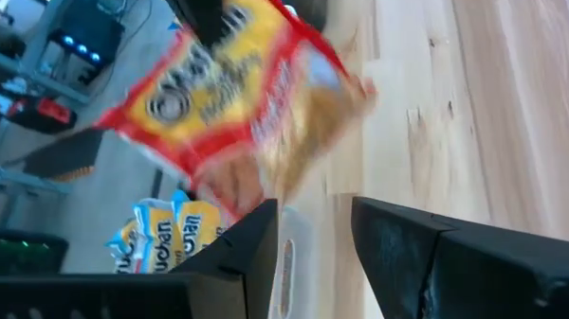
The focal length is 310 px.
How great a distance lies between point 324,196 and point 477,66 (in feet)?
0.601

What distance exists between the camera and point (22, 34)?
90.24 inches

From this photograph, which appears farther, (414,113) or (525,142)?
(414,113)

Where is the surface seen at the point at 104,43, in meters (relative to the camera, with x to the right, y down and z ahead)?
(-1.571, -1.018, 2.657)

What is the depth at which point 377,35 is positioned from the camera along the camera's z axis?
347 mm

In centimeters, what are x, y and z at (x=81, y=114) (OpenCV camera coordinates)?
(-180.8, -40.4, 270.3)

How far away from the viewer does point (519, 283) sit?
1.52 inches

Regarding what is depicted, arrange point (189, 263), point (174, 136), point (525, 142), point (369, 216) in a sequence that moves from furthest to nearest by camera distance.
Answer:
point (525, 142) → point (174, 136) → point (369, 216) → point (189, 263)

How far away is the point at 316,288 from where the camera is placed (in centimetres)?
28.3

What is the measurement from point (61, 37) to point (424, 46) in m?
2.997

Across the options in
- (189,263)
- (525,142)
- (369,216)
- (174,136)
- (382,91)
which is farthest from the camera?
(382,91)

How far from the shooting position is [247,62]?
17.2 cm

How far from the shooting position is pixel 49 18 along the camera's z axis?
240.3 cm

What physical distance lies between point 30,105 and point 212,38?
3.017 meters

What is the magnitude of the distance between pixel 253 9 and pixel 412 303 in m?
0.160

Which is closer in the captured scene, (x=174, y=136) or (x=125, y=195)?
(x=174, y=136)

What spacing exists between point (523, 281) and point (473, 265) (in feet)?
0.047

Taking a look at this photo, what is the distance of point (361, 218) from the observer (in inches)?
3.71

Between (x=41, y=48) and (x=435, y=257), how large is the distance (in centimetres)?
308.6

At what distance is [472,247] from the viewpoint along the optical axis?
0.053m

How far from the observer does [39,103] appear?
2.440 metres

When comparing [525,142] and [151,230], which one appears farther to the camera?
[151,230]

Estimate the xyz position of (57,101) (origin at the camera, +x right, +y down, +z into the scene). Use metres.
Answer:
(-1.934, -0.492, 2.586)
